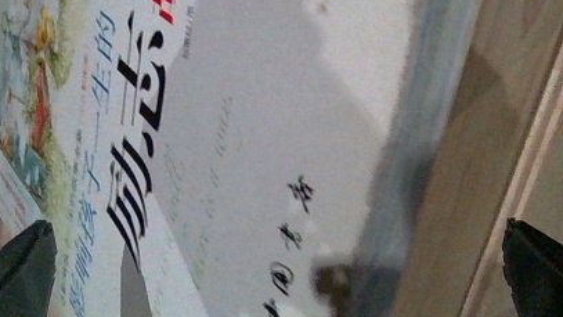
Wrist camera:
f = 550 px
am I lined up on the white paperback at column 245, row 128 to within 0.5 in No.
